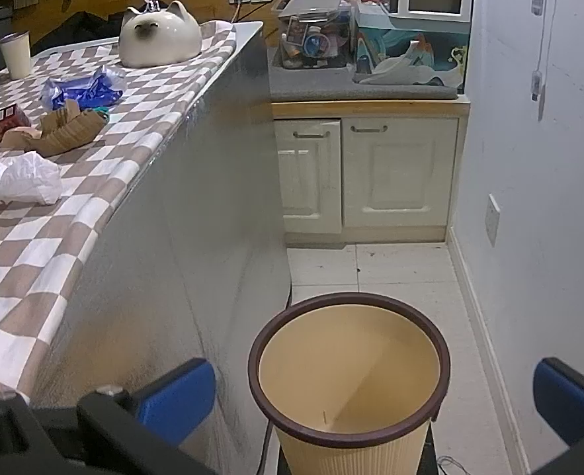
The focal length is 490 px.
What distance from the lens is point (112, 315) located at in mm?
412

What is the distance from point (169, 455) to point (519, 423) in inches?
41.38

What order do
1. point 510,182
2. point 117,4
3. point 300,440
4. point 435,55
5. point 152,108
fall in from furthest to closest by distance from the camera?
1. point 117,4
2. point 435,55
3. point 510,182
4. point 152,108
5. point 300,440

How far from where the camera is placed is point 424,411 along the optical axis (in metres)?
0.504

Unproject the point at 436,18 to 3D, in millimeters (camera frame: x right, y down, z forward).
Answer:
(383, -612, 1229)

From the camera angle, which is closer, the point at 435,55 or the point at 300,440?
the point at 300,440

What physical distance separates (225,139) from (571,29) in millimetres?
610

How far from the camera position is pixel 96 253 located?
385 mm

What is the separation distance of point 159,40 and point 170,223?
0.470m

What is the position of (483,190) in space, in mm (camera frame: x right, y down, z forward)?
(492, -123, 1206)

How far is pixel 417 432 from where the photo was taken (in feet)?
1.734

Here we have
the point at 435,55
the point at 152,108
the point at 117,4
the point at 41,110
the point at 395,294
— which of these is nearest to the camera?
the point at 152,108

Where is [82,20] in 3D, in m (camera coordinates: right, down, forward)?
(-0.780, -0.760, 1.530)

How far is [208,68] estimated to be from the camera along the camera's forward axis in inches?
31.22

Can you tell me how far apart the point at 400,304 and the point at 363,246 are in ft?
3.209

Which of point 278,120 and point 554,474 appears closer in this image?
point 554,474

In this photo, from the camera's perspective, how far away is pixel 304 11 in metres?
1.451

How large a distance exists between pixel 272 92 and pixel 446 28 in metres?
0.527

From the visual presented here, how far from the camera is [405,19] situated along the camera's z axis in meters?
1.243

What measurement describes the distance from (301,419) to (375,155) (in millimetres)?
918

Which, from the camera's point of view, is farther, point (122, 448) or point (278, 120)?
point (278, 120)

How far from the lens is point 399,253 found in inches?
62.25

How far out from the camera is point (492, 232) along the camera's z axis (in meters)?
1.124
